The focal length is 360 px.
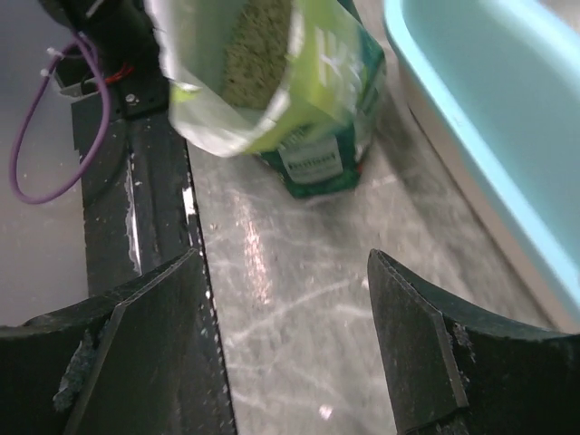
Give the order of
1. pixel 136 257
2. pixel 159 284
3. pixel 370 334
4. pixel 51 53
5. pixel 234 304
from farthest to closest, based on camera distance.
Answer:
1. pixel 51 53
2. pixel 136 257
3. pixel 234 304
4. pixel 370 334
5. pixel 159 284

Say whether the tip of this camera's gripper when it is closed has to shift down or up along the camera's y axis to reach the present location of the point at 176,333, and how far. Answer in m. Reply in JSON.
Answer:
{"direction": "down", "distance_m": 0.021}

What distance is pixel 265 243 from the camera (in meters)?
0.330

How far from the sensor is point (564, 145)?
17.9 centimetres

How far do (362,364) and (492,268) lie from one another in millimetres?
133

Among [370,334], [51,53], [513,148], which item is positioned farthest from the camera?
[51,53]

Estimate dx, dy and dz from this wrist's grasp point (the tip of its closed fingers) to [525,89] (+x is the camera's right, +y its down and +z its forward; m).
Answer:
(0.127, -0.086, 0.039)

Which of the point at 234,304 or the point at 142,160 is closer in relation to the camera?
the point at 234,304

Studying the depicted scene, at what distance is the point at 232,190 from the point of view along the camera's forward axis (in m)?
0.352

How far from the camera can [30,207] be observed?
378 mm

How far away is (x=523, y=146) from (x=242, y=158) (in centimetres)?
24.5

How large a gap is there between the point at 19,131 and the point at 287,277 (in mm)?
360

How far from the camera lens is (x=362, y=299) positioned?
0.987ft

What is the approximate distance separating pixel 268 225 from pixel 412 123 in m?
0.171

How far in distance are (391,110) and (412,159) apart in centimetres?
5.8

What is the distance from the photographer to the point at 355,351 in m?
0.289

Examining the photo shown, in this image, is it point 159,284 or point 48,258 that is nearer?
point 159,284

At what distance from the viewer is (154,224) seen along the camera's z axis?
351 millimetres

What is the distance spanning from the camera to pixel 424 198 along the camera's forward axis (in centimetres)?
32.0

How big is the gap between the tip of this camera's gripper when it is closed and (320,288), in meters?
0.168

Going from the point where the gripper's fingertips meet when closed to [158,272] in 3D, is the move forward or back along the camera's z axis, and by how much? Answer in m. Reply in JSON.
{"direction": "back", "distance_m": 0.032}

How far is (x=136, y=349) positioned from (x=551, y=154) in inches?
8.35

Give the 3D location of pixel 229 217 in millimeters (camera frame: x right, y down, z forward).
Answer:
(-64, 1, 344)

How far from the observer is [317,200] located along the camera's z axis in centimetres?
33.5

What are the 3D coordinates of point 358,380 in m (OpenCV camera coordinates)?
(0.049, 0.131, 0.282)

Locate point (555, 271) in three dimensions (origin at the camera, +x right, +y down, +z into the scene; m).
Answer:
(0.146, 0.032, 0.200)

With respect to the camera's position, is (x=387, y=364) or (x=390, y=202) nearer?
(x=387, y=364)
